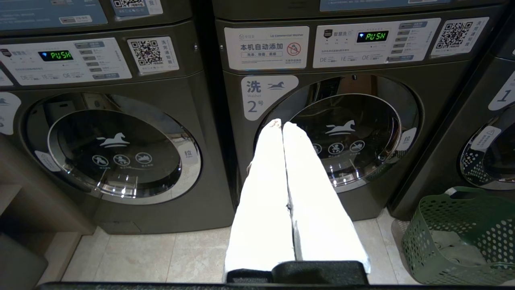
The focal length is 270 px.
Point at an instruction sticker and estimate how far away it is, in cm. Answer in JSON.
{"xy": [263, 47], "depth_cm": 63.3}
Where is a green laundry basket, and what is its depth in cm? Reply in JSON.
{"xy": [478, 218], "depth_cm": 112.3}
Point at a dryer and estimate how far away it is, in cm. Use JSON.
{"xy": [351, 71], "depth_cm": 68.3}
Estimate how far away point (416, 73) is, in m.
0.705
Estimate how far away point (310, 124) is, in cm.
83.6
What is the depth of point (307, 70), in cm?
67.8
